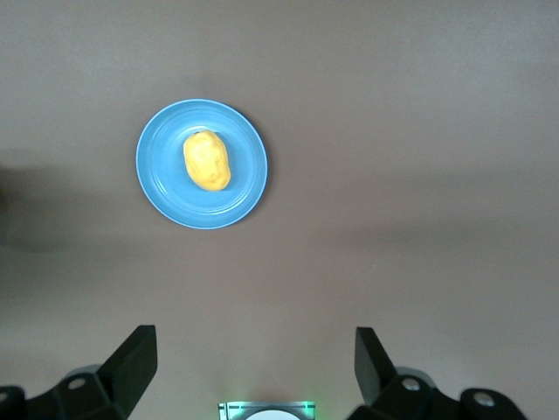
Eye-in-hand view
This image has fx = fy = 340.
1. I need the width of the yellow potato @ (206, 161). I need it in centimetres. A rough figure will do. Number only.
6
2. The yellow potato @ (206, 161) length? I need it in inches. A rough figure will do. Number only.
3
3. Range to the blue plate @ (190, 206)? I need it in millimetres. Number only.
544
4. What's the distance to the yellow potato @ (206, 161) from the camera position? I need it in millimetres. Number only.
480
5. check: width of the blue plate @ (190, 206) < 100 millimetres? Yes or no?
No
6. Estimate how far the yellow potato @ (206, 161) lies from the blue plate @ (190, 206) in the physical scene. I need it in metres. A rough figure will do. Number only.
0.10
